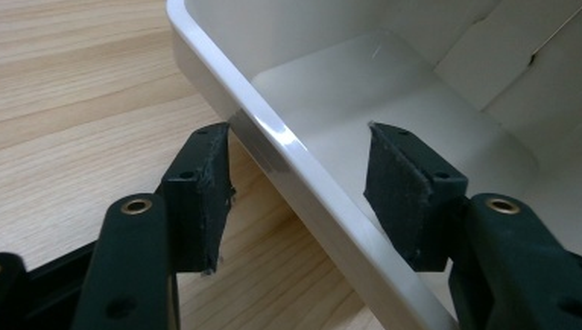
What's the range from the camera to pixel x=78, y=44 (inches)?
6.3
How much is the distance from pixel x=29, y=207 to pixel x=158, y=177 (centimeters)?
4.6
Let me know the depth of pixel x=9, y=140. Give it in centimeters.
12.8
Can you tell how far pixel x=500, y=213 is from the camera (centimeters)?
6.9
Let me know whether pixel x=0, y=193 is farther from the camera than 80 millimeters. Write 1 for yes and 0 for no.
1
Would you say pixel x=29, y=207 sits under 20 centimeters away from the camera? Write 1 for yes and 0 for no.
1
